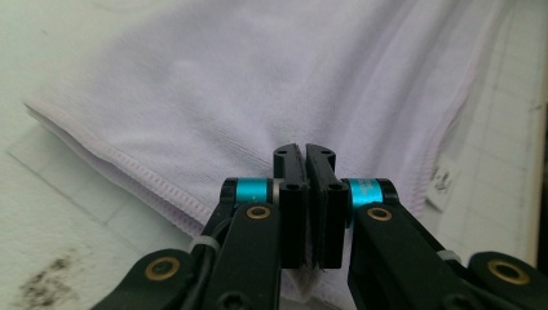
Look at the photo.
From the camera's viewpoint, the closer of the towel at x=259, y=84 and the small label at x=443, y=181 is the small label.
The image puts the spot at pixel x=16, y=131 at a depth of six inches.
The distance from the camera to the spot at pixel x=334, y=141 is six inches.
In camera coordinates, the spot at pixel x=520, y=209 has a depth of five inches.
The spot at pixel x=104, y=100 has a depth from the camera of five inches.
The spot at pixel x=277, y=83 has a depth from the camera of seven inches.
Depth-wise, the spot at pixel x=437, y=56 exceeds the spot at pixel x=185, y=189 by four inches.
